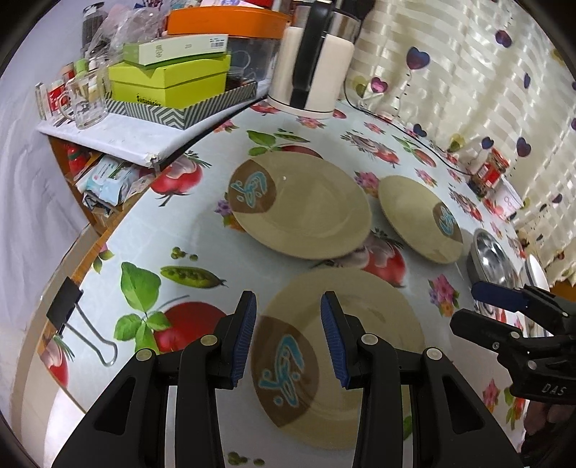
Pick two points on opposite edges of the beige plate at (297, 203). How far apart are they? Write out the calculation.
Real span ~ 14.6 cm
Edges: (230, 180), (369, 229)
Span in the image = sqrt((369 - 230)**2 + (229 - 180)**2) = 147 px
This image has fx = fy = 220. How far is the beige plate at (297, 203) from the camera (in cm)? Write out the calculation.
Depth = focal length * real span / span in the image = 220 * 14.6 / 147 = 21.9 cm
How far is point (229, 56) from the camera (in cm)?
29.2
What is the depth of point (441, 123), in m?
0.43
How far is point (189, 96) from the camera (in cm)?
28.9
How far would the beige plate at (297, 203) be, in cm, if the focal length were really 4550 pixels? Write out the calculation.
Depth = focal length * real span / span in the image = 4550 * 14.6 / 147 = 451.9 cm
